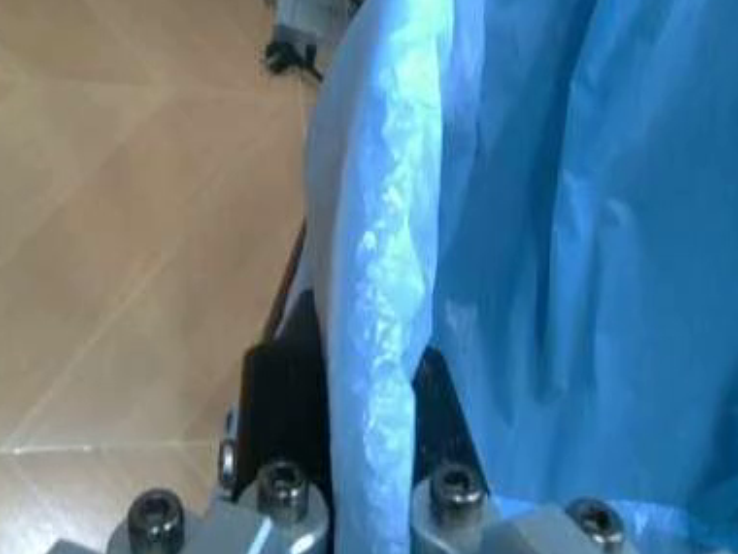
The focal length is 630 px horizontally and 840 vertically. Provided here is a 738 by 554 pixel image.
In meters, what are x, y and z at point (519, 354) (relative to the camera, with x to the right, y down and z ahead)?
(0.050, 0.020, 0.221)

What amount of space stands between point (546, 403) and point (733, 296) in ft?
0.193

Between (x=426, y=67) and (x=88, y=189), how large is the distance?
0.797 m

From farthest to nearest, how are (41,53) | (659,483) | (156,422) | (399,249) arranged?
(41,53)
(156,422)
(659,483)
(399,249)

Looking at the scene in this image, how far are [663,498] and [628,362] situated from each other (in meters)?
0.042

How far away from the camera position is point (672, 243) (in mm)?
200

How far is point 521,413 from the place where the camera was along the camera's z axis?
0.227 meters

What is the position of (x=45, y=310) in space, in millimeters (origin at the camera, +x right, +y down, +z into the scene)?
(-401, 30, 732)

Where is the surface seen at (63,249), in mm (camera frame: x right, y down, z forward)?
(-393, -27, 765)

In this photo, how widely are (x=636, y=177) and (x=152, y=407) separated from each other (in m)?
0.658

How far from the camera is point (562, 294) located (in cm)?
21.0

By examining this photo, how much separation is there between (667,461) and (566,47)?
0.113 meters

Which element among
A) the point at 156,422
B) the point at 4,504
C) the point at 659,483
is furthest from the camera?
the point at 156,422

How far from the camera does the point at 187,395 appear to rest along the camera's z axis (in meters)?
0.758

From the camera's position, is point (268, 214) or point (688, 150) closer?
point (688, 150)

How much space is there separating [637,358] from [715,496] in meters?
0.045

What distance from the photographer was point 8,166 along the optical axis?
777 millimetres

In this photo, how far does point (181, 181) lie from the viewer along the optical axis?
85.4cm

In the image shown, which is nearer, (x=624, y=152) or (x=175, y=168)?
(x=624, y=152)

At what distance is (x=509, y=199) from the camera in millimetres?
201

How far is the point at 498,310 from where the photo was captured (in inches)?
8.57

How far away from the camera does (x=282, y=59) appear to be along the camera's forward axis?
96.7 cm
